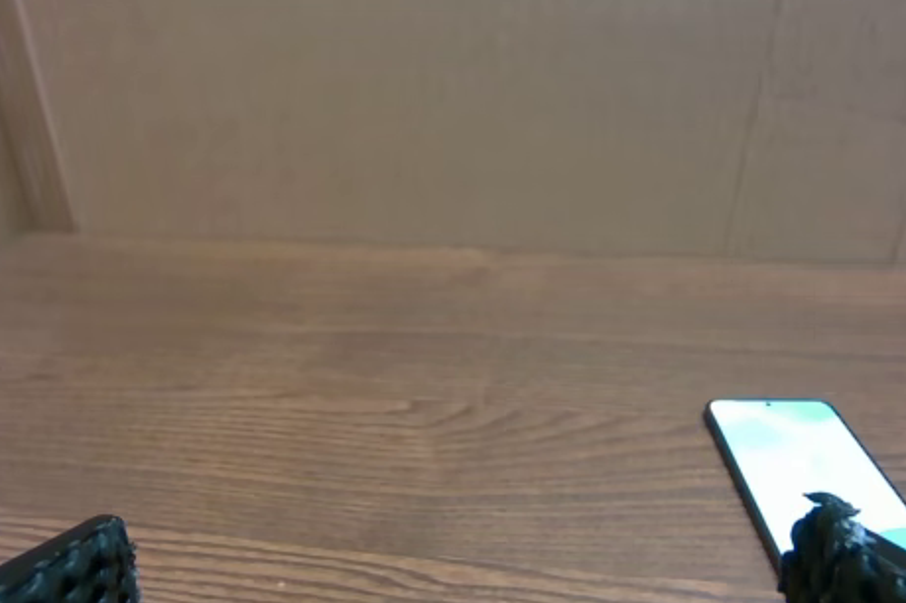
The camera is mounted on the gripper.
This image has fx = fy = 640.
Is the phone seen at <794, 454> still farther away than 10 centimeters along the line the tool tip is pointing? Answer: yep
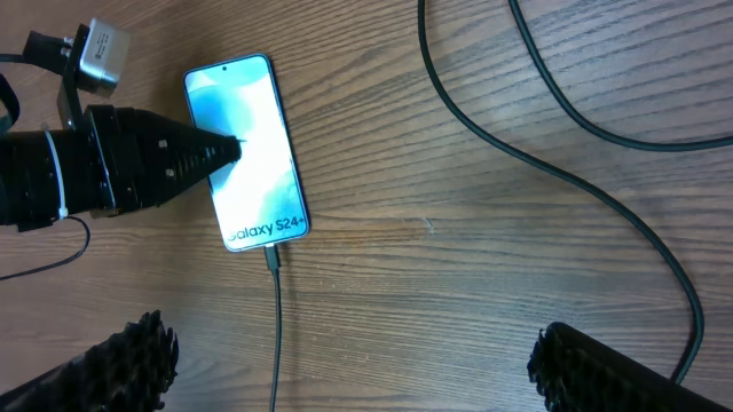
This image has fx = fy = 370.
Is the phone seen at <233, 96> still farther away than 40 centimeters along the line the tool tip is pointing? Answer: nope
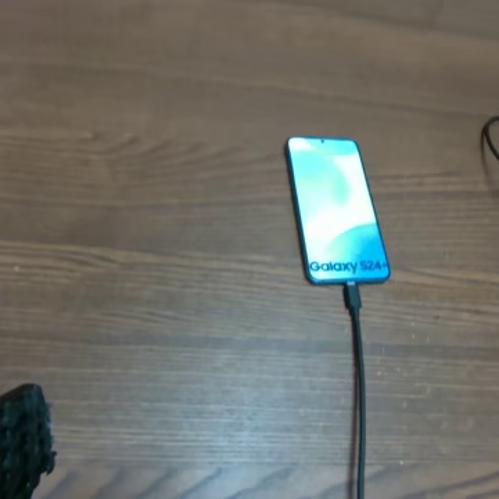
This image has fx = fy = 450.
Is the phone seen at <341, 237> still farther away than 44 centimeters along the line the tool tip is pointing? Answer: nope
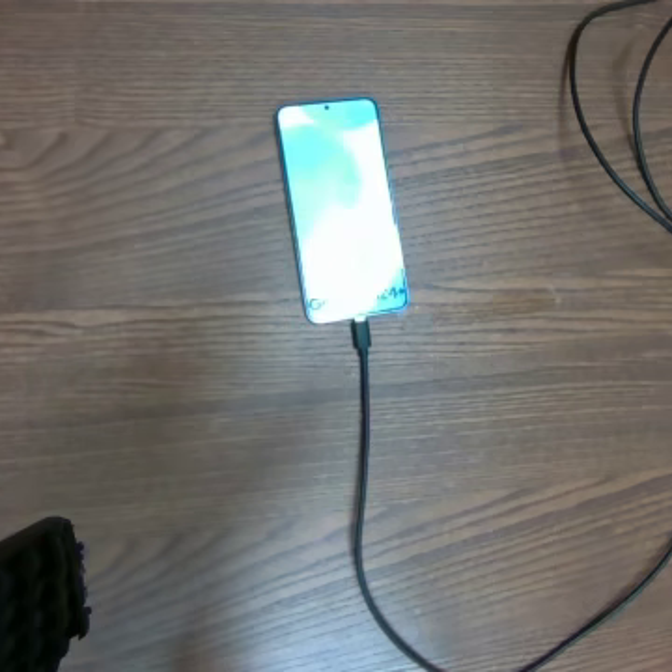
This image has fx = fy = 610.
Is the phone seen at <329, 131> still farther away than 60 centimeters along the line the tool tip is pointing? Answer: nope
